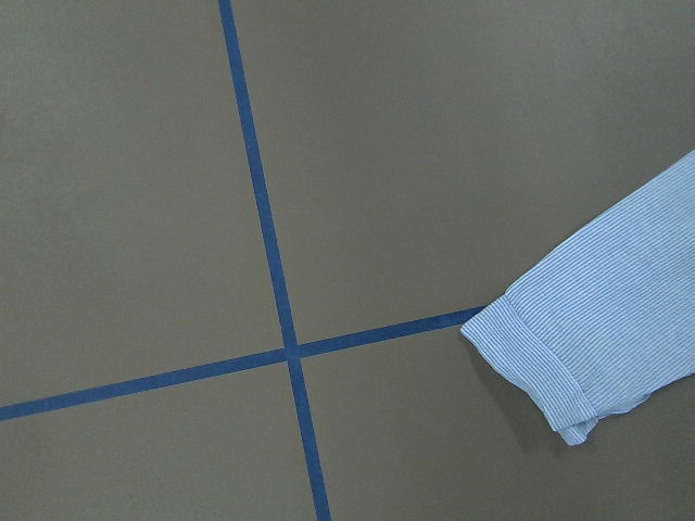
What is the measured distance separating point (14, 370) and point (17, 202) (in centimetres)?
13.0

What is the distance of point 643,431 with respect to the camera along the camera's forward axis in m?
0.37

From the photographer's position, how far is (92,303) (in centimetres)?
38.5

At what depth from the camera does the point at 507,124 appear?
40.1cm

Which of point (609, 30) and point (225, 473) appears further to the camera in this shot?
point (609, 30)

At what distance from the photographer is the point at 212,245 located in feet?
1.28

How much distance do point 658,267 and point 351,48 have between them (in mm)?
295

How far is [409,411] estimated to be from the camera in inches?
14.80

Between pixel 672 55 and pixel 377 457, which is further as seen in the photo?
pixel 672 55

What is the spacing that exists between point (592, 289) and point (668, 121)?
0.15 meters

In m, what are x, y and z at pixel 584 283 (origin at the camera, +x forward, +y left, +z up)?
(0.384, -0.180, -0.016)

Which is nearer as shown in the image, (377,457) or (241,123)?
(377,457)

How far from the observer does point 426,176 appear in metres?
0.40

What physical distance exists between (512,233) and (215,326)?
0.24 m

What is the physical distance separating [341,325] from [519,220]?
16.0 cm

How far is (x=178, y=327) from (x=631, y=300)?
1.127 feet

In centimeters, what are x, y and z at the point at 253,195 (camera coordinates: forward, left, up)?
(39.4, 7.4, 5.3)

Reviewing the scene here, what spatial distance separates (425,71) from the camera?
406 mm

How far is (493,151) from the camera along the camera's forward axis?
39.8cm

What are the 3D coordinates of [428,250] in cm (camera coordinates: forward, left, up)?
(38.9, -6.2, 1.0)

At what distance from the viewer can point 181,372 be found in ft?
1.24
